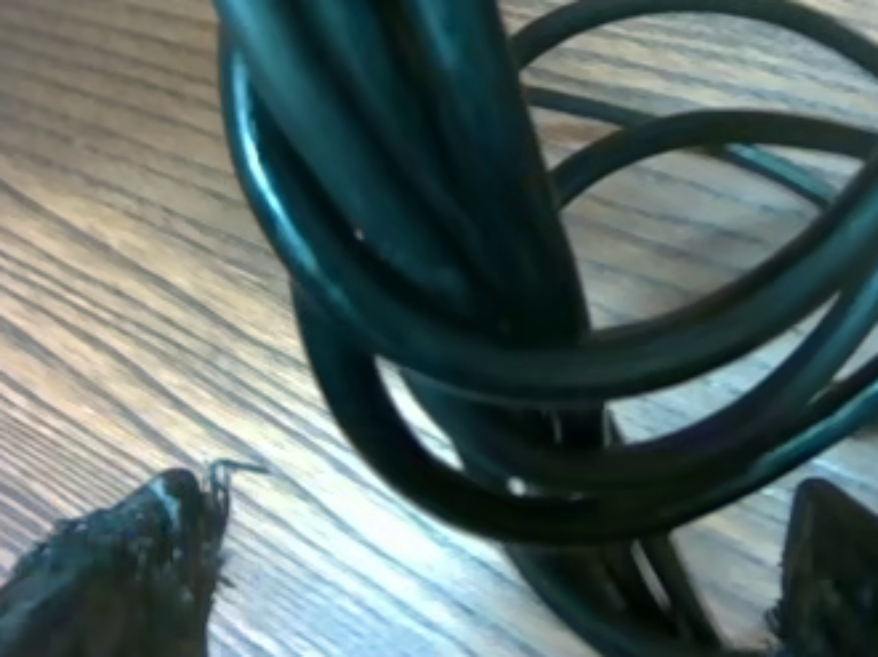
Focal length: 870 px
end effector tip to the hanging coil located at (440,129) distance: 5.1 centimeters
